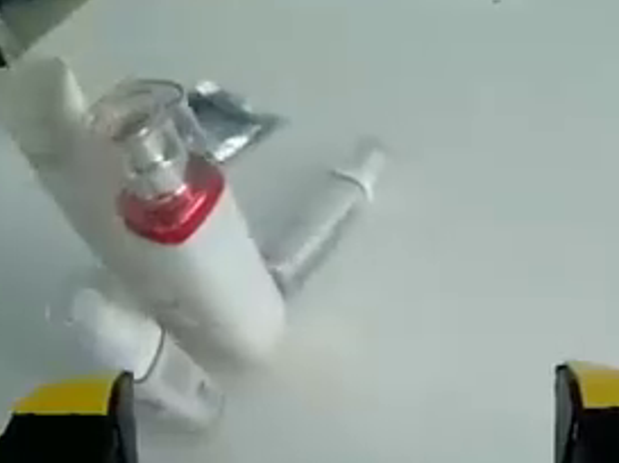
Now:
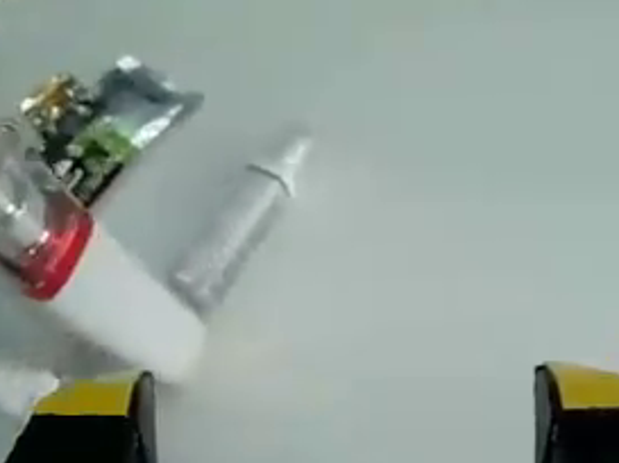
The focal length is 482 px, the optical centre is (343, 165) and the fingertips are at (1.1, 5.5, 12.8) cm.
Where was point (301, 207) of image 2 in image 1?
[376, 213]
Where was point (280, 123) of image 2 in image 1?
[356, 136]
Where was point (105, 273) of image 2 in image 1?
[221, 237]
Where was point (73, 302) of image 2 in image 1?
[194, 255]
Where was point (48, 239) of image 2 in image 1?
[184, 192]
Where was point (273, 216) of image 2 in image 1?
[351, 219]
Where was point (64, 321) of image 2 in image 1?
[179, 275]
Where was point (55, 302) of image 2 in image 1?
[180, 249]
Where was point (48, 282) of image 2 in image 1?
[179, 227]
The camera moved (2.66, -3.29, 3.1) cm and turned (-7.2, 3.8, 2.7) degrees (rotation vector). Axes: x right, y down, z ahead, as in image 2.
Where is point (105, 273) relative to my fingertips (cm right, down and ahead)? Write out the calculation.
In image 1: (221, 237)
Lens distortion: too large to triangulate
Depth ≈ 15.6 cm
Right of the camera ≈ -8.6 cm
Down from the camera ≈ 3.9 cm
Offset = (right, down, depth) - fingertips = (-8.6, 3.9, 15.6) - (1.1, 5.5, 12.8) = (-9.7, -1.6, 2.8) cm
Is that point where the fingertips would close? no
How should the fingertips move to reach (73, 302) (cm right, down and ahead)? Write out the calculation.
In image 1: (194, 255)
Lens distortion: too large to triangulate
Depth ≈ 14.4 cm
Right of the camera ≈ -9.4 cm
Down from the camera ≈ 4.8 cm
Offset = (right, down, depth) - fingertips = (-9.4, 4.8, 14.4) - (1.1, 5.5, 12.8) = (-10.5, -0.7, 1.6) cm
Is that point where the fingertips would close? no
